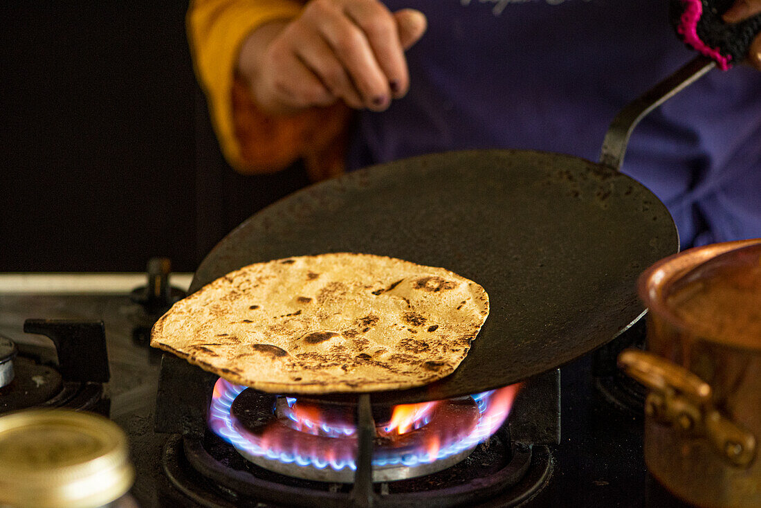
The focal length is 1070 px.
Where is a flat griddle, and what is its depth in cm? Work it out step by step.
Location: (491, 240)
Opposite edges: (202, 263), (677, 240)
Apparent size = √((677 − 202)² + (263 − 240)²) = 476 px
Actual size ≈ 30.6 cm
Distance from the camera = focal length × actual size / apparent size = 1070 × 30.6 / 476 = 68.8 cm
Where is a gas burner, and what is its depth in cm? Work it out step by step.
Location: (336, 433)
Opposite edges: (211, 426), (494, 431)
Apparent size = √((494 − 211)² + (431 − 426)²) = 283 px
Actual size ≈ 15.0 cm
Distance from the camera = focal length × actual size / apparent size = 1070 × 15.0 / 283 = 56.7 cm
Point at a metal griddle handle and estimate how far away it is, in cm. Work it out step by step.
Location: (647, 106)
Opposite edges: (600, 156), (705, 56)
Apparent size = √((705 − 600)² + (156 − 56)²) = 145 px
Actual size ≈ 9.1 cm
Distance from the camera = focal length × actual size / apparent size = 1070 × 9.1 / 145 = 67.2 cm
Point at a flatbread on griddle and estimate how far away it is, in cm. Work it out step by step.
Location: (326, 324)
Opposite edges: (153, 331), (484, 319)
Apparent size = √((484 − 153)² + (331 − 319)²) = 331 px
Actual size ≈ 19.5 cm
Distance from the camera = focal length × actual size / apparent size = 1070 × 19.5 / 331 = 63.0 cm
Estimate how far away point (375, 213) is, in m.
0.748
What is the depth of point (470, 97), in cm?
91.4
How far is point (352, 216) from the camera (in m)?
0.749
